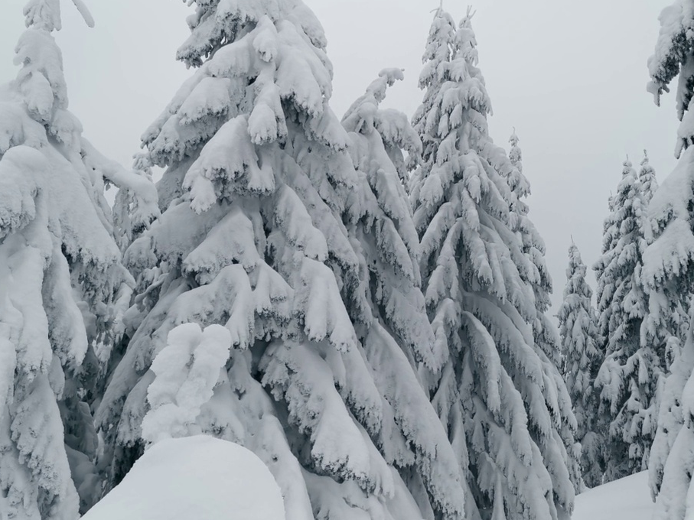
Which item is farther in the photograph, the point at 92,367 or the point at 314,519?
the point at 92,367

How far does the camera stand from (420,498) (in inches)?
404

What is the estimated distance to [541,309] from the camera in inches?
788

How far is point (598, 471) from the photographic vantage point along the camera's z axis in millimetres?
34120

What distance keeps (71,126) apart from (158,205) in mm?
1509

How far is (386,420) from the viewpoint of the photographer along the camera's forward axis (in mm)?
9471

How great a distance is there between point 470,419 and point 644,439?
15273 millimetres

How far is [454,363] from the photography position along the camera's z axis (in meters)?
14.0

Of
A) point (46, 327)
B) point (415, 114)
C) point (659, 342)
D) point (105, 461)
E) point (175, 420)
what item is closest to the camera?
point (175, 420)

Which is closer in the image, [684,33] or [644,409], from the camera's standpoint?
[684,33]

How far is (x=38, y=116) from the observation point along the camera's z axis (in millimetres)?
8634

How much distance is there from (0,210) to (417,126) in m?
11.3

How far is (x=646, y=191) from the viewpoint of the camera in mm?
26377

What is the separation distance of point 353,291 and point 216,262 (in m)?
2.46

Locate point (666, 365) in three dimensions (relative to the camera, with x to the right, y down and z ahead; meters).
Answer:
(13.25, 4.41, 25.49)

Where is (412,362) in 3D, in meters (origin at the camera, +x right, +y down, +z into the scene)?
(1.17, 1.85, 11.38)

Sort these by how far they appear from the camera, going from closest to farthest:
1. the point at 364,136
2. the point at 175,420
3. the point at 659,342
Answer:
the point at 175,420 < the point at 364,136 < the point at 659,342

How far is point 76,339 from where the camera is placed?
7.79 m

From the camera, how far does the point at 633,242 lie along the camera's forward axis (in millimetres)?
25324

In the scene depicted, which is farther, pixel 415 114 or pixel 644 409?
pixel 644 409

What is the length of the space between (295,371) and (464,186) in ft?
25.7

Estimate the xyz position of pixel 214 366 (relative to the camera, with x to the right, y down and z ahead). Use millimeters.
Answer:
(-616, 500, 3045)

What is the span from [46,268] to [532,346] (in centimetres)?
1047
